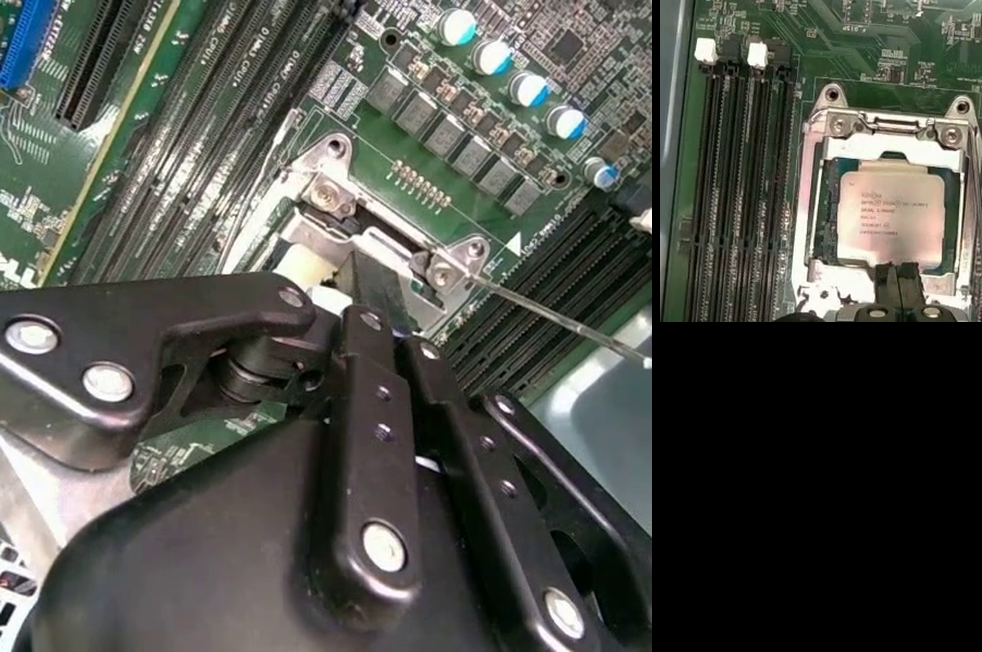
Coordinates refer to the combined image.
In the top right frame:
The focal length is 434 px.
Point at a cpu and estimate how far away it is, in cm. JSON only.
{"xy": [885, 213], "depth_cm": 17.5}
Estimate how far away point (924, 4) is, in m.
0.186
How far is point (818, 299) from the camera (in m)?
0.178
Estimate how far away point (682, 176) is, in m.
0.181
